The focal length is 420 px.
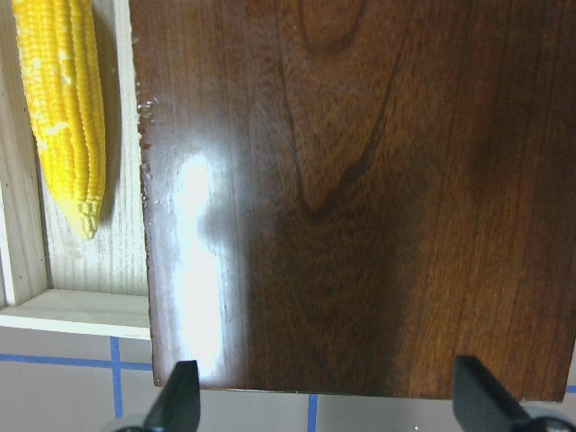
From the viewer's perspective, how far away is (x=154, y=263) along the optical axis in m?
0.232

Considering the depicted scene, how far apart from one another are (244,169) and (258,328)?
9.1 centimetres

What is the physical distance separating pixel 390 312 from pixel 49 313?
24.6 cm

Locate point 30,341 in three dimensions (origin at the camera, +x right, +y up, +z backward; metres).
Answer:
(-0.301, -0.143, -0.477)

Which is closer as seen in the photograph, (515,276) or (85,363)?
(515,276)

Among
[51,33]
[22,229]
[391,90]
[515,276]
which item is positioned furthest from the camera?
[22,229]

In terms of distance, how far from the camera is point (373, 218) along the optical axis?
8.63 inches

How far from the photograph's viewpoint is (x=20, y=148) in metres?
0.313

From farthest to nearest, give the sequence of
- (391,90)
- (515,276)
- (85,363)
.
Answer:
(85,363) > (515,276) > (391,90)

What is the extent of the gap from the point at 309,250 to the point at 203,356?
0.295ft

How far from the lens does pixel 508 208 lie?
0.215 meters

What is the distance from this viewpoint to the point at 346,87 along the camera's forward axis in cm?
20.2

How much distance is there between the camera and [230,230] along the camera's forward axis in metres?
0.224

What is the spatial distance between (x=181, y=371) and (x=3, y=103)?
267mm

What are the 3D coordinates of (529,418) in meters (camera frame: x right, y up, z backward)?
(0.059, -0.051, -0.106)

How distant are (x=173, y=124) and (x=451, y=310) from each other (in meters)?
0.178

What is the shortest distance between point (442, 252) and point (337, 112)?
92 mm

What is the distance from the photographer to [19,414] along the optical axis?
0.503m

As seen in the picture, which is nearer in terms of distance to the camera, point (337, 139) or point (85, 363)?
point (337, 139)

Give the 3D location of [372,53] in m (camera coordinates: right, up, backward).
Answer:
(0.036, 0.076, -0.197)

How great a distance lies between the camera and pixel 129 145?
0.309 m

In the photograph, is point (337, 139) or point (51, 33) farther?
point (51, 33)

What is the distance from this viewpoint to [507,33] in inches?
7.56
